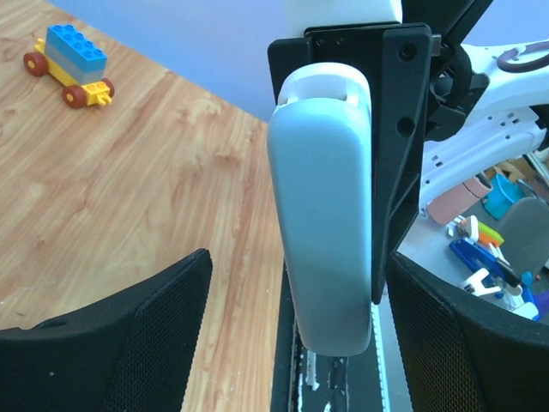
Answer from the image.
**Find the real distance, not the image one, between the spot at pixel (147, 361) and the stapler at (319, 215). In inches, please.**
2.4

**Where along the depth axis is the spot at pixel (484, 101), counting from the camera in inches?**
12.7

**What's the camera depth reading for the spot at pixel (222, 204) in inches?**
20.5

